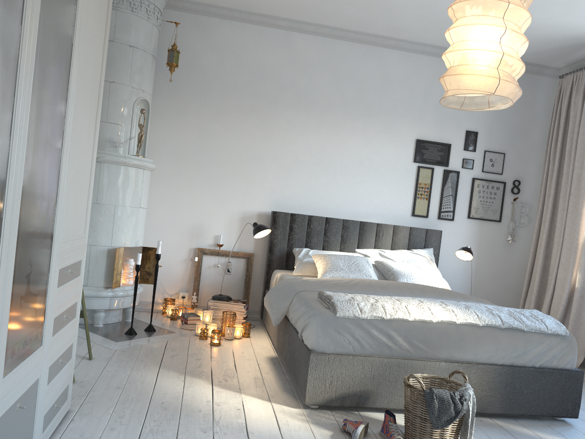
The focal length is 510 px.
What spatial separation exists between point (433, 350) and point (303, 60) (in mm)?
3115

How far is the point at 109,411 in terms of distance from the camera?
2.41m

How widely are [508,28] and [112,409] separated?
2.41m

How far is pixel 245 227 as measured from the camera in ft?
15.7

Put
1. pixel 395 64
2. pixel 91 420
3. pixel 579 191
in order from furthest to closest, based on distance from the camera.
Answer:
pixel 395 64, pixel 579 191, pixel 91 420

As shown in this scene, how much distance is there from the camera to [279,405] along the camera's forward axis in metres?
2.72

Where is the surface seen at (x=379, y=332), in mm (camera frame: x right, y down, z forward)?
(469, 557, 2724)

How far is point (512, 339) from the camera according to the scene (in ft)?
9.37

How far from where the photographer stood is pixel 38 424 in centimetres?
189

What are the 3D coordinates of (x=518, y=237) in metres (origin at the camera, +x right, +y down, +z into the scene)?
(2.35, 0.09, 5.26)

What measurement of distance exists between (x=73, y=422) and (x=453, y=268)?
12.9 feet

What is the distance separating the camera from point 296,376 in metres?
2.95

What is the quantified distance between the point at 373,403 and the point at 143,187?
96.9 inches

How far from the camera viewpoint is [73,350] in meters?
2.33

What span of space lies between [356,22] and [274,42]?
0.78 metres

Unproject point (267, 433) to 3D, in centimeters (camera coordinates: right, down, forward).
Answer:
(-12, 96, 237)

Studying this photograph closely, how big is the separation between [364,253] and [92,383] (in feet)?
8.69

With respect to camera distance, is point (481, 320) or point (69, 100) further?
point (481, 320)

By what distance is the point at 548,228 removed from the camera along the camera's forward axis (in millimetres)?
4764

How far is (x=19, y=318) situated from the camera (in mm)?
1904

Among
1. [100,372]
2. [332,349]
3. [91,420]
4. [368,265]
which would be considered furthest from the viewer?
[368,265]

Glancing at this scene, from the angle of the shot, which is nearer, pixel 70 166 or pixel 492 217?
pixel 70 166

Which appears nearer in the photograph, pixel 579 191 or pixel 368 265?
pixel 368 265
